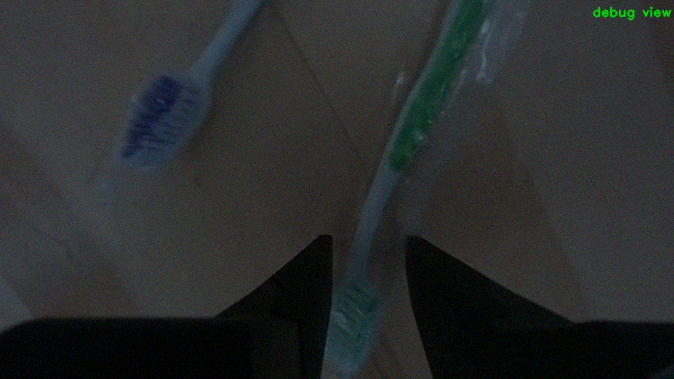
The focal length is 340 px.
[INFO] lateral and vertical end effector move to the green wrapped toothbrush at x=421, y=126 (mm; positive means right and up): [+15, +38]
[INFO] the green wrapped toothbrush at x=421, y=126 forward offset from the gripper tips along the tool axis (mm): 6
